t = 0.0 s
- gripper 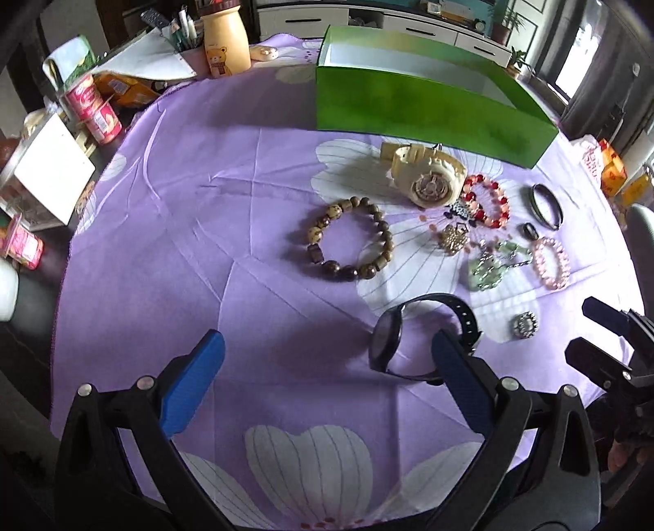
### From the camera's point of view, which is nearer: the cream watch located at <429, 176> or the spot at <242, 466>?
The spot at <242, 466> is closer to the camera.

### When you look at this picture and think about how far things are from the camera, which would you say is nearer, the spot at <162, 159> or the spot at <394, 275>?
The spot at <394, 275> is closer.

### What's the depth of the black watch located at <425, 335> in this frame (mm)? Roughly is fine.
The black watch located at <425, 335> sits about 151 mm away.

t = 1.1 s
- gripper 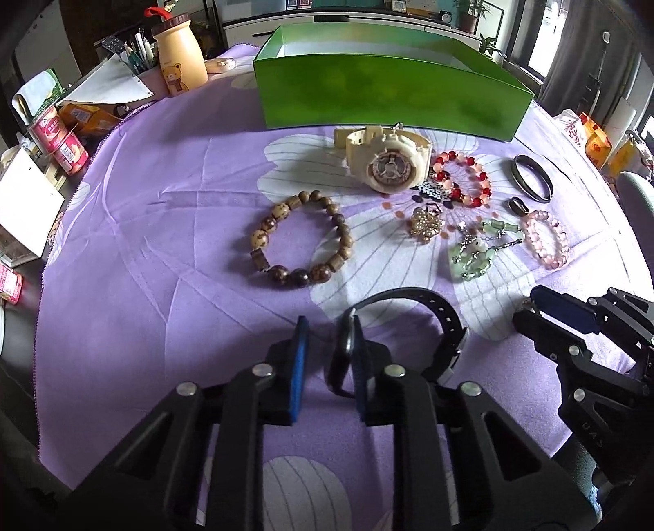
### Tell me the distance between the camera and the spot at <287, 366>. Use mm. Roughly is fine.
Depth: 83 mm.

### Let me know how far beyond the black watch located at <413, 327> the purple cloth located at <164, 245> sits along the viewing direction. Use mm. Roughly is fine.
Depth difference is 24 mm.

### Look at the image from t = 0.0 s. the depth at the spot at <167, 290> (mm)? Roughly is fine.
About 157 mm.

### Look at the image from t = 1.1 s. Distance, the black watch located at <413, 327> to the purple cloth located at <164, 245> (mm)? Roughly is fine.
roughly 172 mm

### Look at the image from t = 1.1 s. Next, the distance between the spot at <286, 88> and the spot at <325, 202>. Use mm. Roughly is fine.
Somewhere around 111 mm.

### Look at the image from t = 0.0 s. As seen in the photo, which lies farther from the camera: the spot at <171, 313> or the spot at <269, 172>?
The spot at <269, 172>, by depth.

